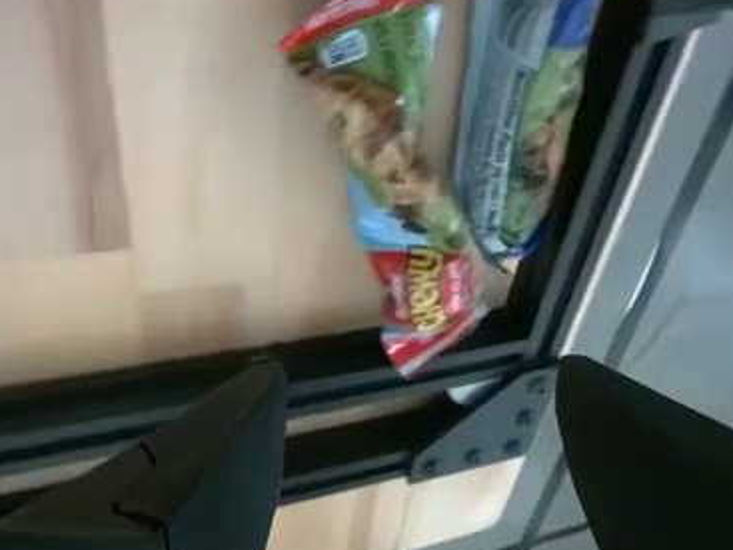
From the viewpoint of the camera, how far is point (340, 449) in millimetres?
268

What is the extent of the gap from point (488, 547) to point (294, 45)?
289.5 centimetres

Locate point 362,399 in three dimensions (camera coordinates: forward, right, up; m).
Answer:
(0.239, -0.001, -0.046)

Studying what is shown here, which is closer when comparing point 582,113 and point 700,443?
point 700,443

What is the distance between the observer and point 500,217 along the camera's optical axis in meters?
0.203

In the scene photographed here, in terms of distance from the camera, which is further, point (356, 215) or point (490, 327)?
point (490, 327)

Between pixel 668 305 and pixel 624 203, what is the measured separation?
2.067m

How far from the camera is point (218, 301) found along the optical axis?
215 mm

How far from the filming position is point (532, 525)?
110.10 inches

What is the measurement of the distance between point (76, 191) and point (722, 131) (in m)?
1.813

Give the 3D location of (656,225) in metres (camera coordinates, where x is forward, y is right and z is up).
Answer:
(1.791, 0.804, 0.138)

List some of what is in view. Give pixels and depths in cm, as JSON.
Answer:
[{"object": "reddish bar", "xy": [390, 163], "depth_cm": 17.0}, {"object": "greenish-silver bar", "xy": [528, 105], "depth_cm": 17.8}]

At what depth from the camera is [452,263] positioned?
204 mm

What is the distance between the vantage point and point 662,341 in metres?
2.212

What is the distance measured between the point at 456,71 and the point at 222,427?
14.5cm

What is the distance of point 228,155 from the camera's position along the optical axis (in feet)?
0.604

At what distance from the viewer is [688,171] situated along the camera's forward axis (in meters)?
1.704

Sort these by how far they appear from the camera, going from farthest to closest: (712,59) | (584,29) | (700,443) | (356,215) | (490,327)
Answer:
(712,59)
(490,327)
(356,215)
(584,29)
(700,443)
